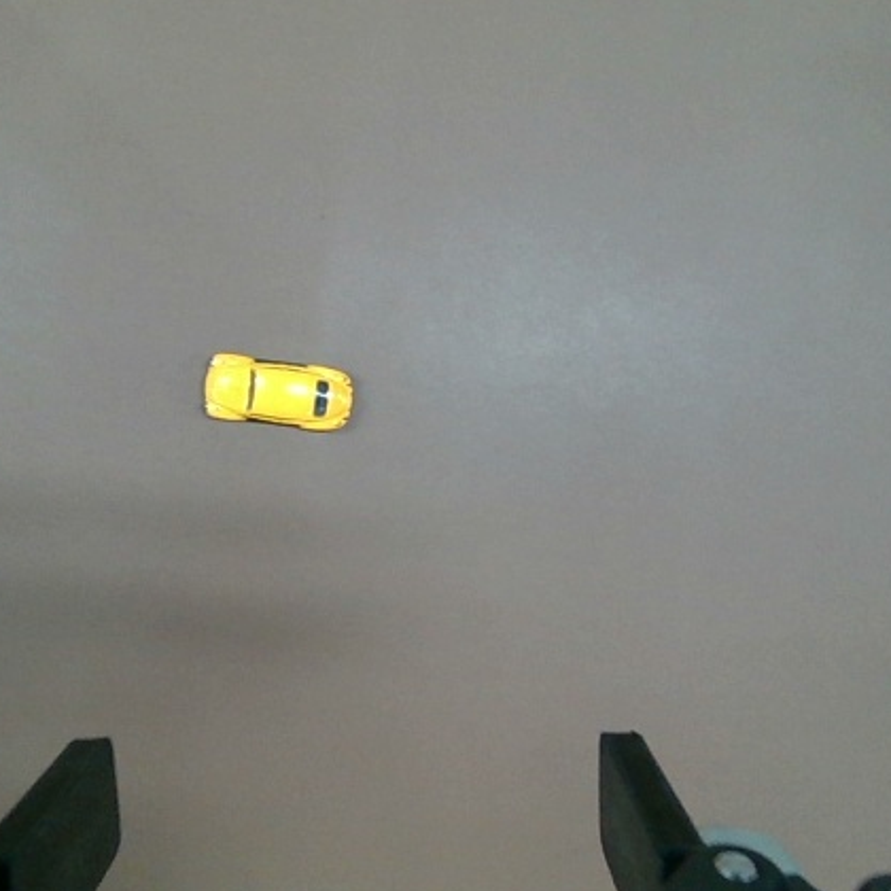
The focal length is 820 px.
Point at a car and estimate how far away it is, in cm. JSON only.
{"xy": [276, 389], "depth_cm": 57.0}
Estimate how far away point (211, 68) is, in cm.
59.4
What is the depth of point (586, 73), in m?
0.598
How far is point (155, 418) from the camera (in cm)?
60.9
